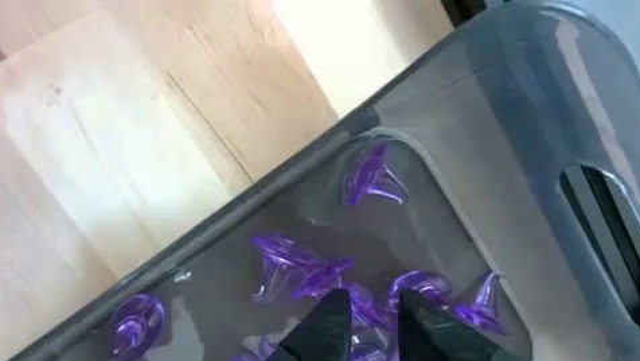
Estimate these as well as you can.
Figure out the length of the purple trinket at (139,315). Round it. 0.02 m
i wonder if the purple trinket at (139,315) is wider than 0.03 m no
What distance is the purple trinket at (139,315) from the camera at? Round it. 0.14 m
